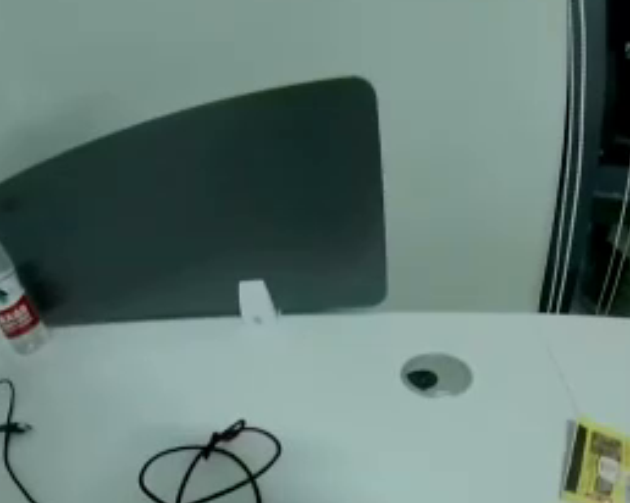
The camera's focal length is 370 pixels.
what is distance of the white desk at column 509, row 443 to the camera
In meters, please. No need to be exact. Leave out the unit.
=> 0.23
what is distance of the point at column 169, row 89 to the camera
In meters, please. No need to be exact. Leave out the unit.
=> 0.56
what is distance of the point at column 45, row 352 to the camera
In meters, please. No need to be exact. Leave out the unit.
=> 0.48
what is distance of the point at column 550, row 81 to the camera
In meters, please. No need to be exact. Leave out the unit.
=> 0.46
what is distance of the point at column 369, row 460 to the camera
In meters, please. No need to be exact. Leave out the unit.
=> 0.23
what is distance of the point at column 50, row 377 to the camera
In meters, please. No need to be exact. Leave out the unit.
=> 0.41
